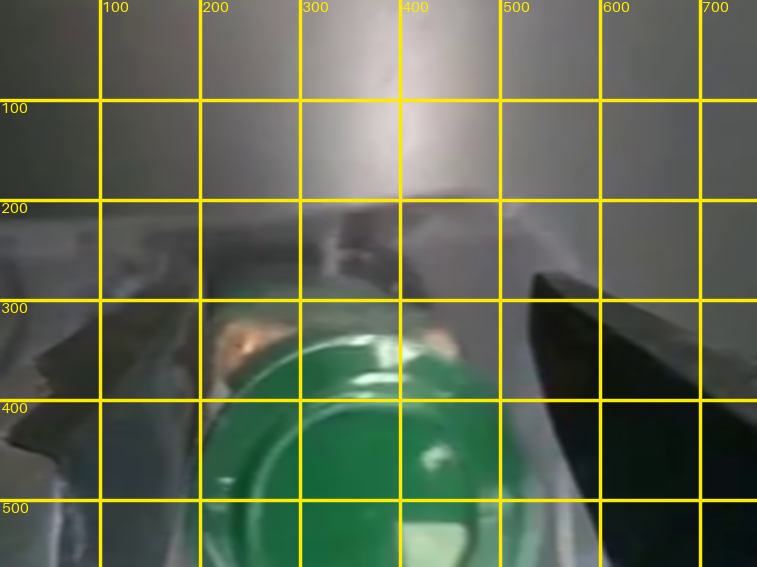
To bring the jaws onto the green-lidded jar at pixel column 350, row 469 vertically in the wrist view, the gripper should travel 1.1 cm down.
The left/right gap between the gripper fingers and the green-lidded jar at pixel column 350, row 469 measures 0.5 cm left.
